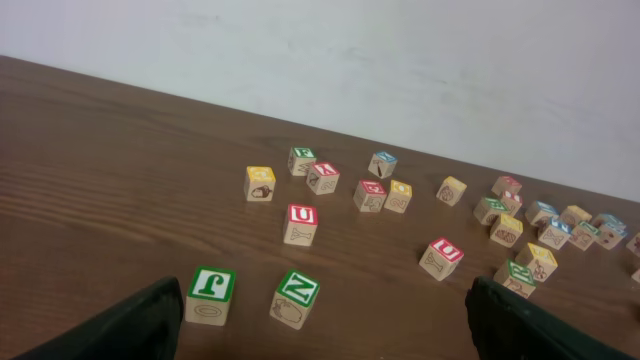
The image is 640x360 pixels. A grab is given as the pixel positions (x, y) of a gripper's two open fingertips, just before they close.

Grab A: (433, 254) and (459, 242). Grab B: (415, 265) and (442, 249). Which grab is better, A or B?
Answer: B

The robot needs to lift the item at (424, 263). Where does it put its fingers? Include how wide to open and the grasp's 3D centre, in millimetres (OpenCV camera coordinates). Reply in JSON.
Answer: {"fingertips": [[404, 250], [467, 289]], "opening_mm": 75, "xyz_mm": [123, 97, 355]}

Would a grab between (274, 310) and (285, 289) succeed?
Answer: No

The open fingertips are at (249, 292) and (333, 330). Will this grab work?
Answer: Yes

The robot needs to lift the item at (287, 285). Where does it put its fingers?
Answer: [[267, 291], [320, 319]]

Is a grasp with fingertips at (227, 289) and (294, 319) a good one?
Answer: No

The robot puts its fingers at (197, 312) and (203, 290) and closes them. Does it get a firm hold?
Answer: No

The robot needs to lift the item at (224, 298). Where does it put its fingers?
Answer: [[176, 298], [244, 306]]

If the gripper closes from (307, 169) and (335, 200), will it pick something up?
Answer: No

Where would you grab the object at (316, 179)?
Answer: [[299, 177], [342, 190]]

